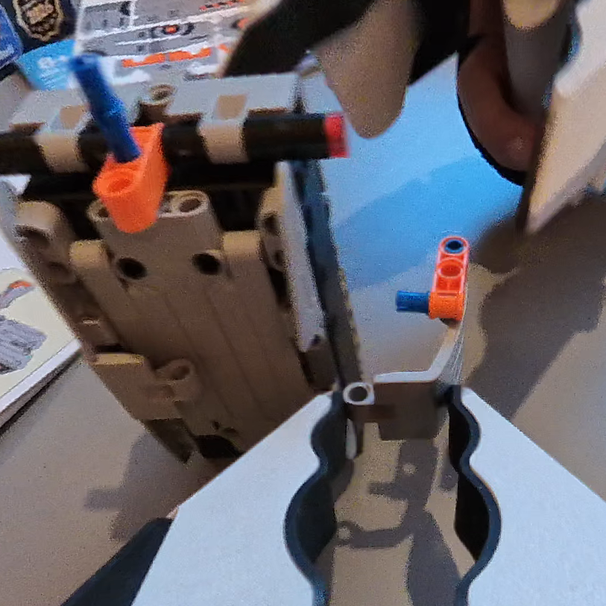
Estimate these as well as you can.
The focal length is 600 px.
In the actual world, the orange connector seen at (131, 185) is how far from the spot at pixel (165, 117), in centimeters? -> I'd say 2.1 cm.
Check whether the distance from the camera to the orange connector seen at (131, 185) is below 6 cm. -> no
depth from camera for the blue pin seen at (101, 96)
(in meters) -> Roughly 0.120 m.
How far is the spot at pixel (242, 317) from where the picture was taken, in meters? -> Looks like 0.143 m.
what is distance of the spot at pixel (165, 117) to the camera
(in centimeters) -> The depth is 13.4 cm.
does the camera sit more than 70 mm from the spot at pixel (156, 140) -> yes
